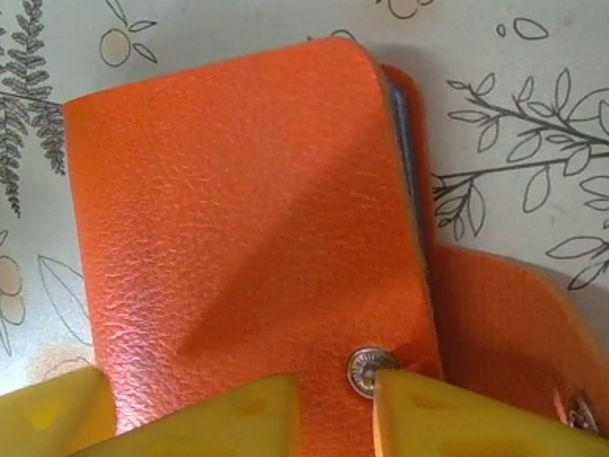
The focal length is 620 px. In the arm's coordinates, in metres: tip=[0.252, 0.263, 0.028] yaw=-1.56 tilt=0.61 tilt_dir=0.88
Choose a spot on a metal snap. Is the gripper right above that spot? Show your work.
Metal snap: pixel (366, 361)
Going straight down, the gripper lands at: (343, 398)
Error right in the picture ≈ 0.004 m
Error up in the picture ≈ 0.007 m
Picture right, in the arm's axes = (cos(yaw), sin(yaw)) = (cos(-1.56), sin(-1.56)) = (0.011, -1.000)
Picture up, in the arm's axes = (-sin(yaw), cos(yaw)) = (1.000, 0.011)
Move = error right × picture right + error up × picture up = 0.004 × (0.011, -1.000) + 0.007 × (1.000, 0.011) = (0.007, -0.004) m
Goal = tip + move = (0.252, 0.263) + (0.007, -0.004) = (0.259, 0.259) m
Length of the move = √(0.007² + (-0.004)²) = 0.008 m
Lined up (within 0.02 m)? 0.008 < 0.02, so yes
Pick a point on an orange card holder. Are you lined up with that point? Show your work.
Orange card holder: pixel (248, 215)
Going straight down, the gripper lands at: (343, 398)
Error right in the picture ≈ -0.015 m
Error up in the picture ≈ 0.028 m
Picture right, in the arm's axes = (cos(yaw), sin(yaw)) = (cos(-1.56), sin(-1.56)) = (0.011, -1.000)
Picture up, in the arm's axes = (-sin(yaw), cos(yaw)) = (1.000, 0.011)
Move = error right × picture right + error up × picture up = -0.015 × (0.011, -1.000) + 0.028 × (1.000, 0.011) = (0.028, 0.015) m
Goal = tip + move = (0.252, 0.263) + (0.028, 0.015) = (0.280, 0.278) m
Length of the move = √(0.028² + 0.015²) = 0.032 m
Lined up (within 0.02 m)? 0.032 ≥ 0.02, so no
